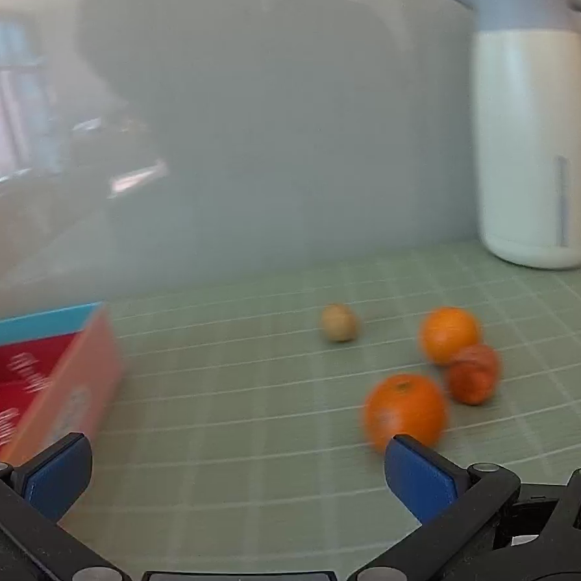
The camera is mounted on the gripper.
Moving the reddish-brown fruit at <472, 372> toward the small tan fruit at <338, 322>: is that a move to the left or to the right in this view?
Left.

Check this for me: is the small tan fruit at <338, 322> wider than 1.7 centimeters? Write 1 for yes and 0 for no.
1

